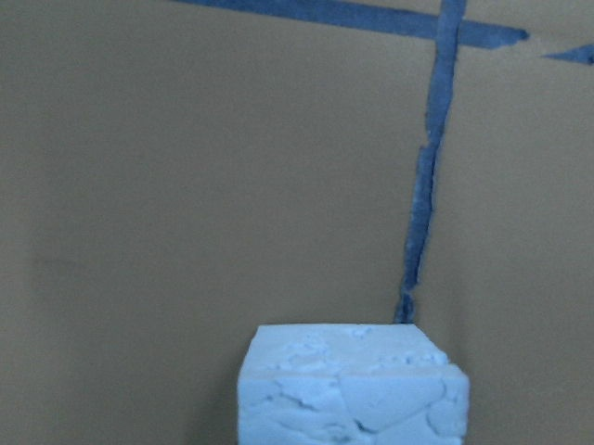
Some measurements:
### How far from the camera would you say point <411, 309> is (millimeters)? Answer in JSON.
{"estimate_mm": 175}

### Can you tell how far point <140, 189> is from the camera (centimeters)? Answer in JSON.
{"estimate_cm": 17.3}

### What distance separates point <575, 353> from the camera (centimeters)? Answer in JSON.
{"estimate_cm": 17.6}

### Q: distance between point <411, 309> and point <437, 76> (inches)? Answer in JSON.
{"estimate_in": 3.7}

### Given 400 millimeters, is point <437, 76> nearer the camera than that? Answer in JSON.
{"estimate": true}

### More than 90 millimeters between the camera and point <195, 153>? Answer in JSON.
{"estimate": true}

